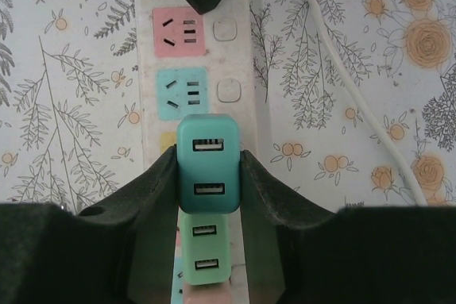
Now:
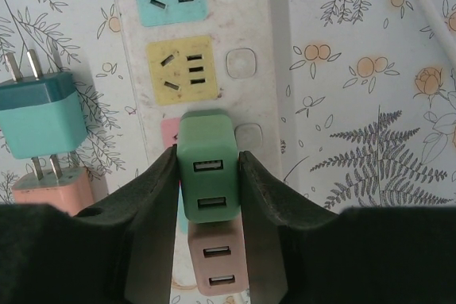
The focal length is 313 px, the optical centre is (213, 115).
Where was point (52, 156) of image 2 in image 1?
hidden
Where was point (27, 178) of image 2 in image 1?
hidden
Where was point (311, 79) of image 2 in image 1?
[288, 171]
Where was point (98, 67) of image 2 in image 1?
[114, 151]
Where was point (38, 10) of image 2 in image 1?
[75, 103]
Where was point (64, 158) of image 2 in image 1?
hidden
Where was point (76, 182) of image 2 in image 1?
hidden
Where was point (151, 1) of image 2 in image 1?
[168, 102]
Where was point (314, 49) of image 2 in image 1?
[289, 147]
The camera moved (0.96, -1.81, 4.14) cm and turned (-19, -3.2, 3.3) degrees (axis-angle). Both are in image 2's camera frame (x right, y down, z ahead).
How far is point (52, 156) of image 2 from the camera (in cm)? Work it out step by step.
In image 1: hidden, so can't triangulate
Depth by eye: about 19.2 cm
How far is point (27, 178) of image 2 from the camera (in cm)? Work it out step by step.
In image 1: hidden, so can't triangulate
Depth by eye: about 20.1 cm
